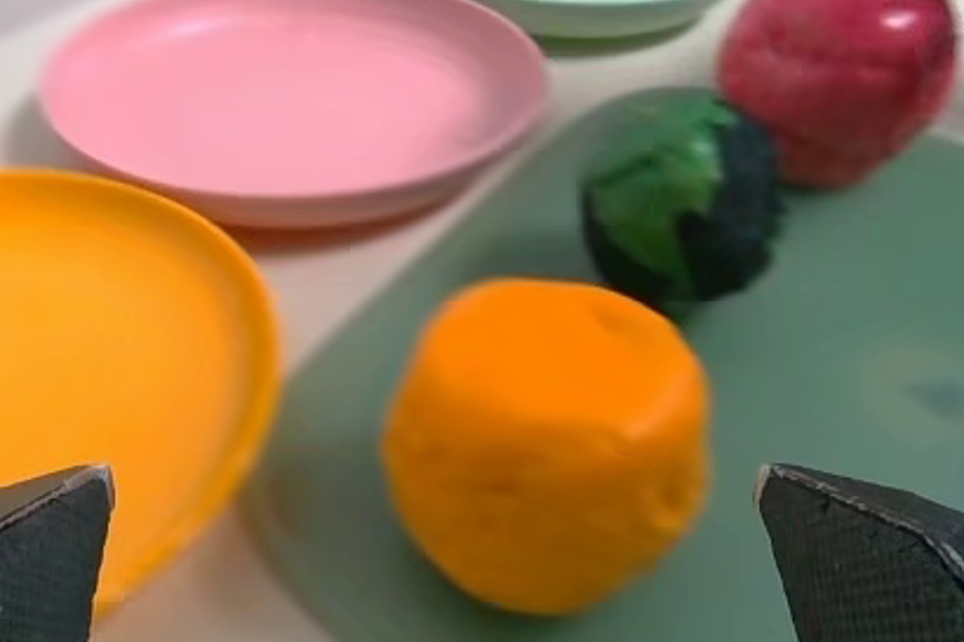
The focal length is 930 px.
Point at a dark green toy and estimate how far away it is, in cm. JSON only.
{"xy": [683, 208], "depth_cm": 24.2}
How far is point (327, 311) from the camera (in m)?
0.293
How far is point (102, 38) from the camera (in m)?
0.392
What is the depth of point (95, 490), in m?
0.096
